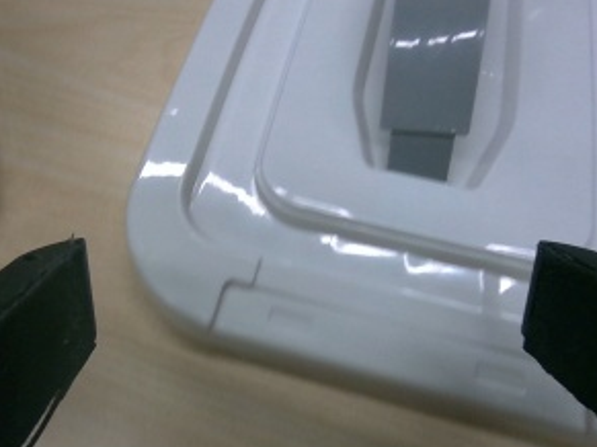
* **depth to the spot at pixel 425,320 (centimetres):** 12
* **the spot at pixel 495,66 or the spot at pixel 284,386 in front:** spot at pixel 284,386
* **camera depth of the spot at pixel 351,169 (centimetres):** 14
* **distance the spot at pixel 401,46 to the spot at pixel 425,320 (centimetres):** 7
* **the spot at pixel 401,46 vs the spot at pixel 247,117 nearer:** spot at pixel 401,46
* **measured distance the spot at pixel 247,117 to the spot at pixel 351,169 (centimetres):** 4
